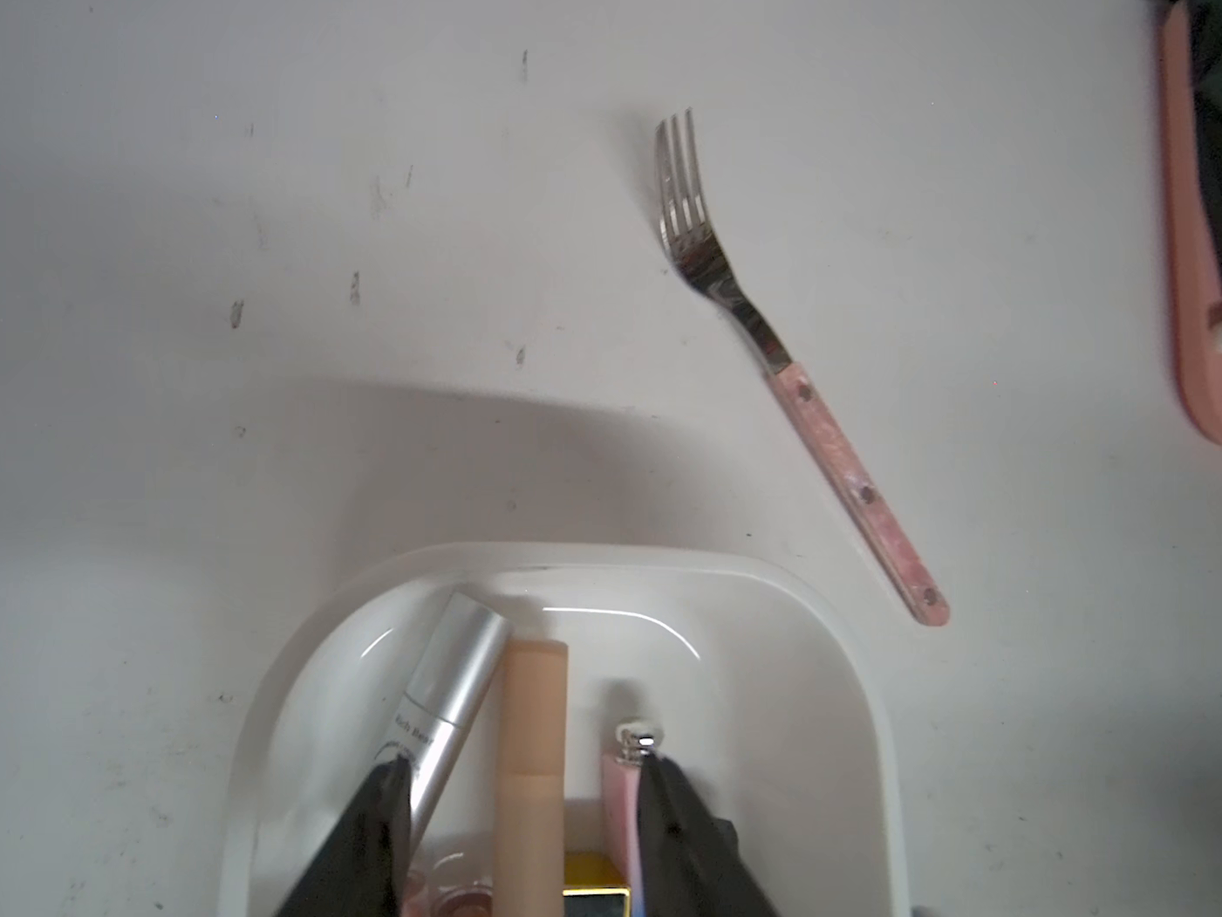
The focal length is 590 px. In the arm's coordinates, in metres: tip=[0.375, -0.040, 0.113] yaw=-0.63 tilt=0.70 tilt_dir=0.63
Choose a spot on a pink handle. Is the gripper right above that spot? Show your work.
Pink handle: at (801, 401)
Going straight down, the gripper lands at: (457, 692)
Gap right in the picture ≈ 0.136 m
Gap up in the picture ≈ 0.095 m
Picture right, in the arm's axes = (cos(yaw), sin(yaw)) = (cos(-0.63), sin(-0.63)) = (0.808, -0.589)
Picture up, in the arm's axes = (-sin(yaw), cos(yaw)) = (0.589, 0.808)
Move = gap right * picture right + gap up * picture up = 0.136 * (0.808, -0.589) + 0.095 * (0.589, 0.808) = (0.166, -0.003) m
Goal = tip + move = (0.375, -0.040) + (0.166, -0.003) = (0.541, -0.043) m
Distance to move = sqrt(0.166^2 + (-0.003)^2) = 0.166 m
Lined up (within 0.02 m)? 0.166 >= 0.02, so no
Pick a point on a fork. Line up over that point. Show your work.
Fork: at (685, 215)
Going straight down, the gripper lands at: (457, 692)
Gap right in the picture ≈ 0.092 m
Gap up in the picture ≈ 0.165 m
Picture right, in the arm's axes = (cos(yaw), sin(yaw)) = (cos(-0.63), sin(-0.63)) = (0.808, -0.589)
Picture up, in the arm's axes = (-sin(yaw), cos(yaw)) = (0.589, 0.808)
Move = gap right * picture right + gap up * picture up = 0.092 * (0.808, -0.589) + 0.165 * (0.589, 0.808) = (0.172, 0.079) m
Goal = tip + move = (0.375, -0.040) + (0.172, 0.079) = (0.547, 0.039) m
Distance to move = sqrt(0.172^2 + 0.079^2) = 0.189 m
Lined up before moving (within 0.02 m)? 0.189 >= 0.02, so no
